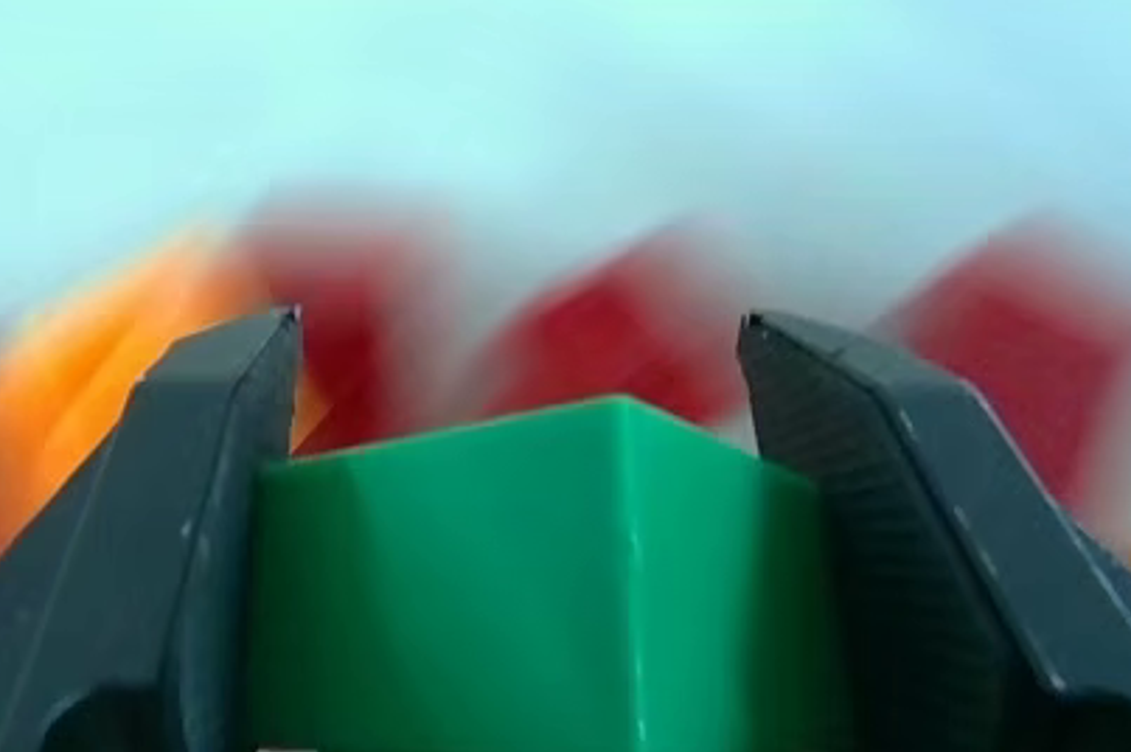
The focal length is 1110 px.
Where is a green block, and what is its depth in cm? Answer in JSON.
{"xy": [582, 585], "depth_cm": 6.4}
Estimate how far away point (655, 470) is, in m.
0.067
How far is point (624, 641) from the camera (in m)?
0.062
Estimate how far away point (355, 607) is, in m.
0.071
